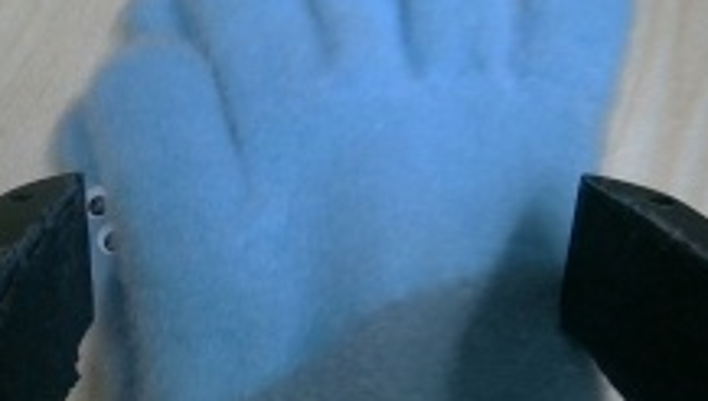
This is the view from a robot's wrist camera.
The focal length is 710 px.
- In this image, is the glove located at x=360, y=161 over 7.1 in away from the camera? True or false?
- False.
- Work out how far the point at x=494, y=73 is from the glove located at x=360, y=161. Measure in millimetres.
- About 32 mm.
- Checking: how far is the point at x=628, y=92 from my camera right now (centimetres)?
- About 14.9 cm.
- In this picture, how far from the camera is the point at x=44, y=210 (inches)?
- About 3.1 in.
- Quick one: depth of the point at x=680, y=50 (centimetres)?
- About 15.5 cm.
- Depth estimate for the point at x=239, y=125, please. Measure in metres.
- About 0.110 m.
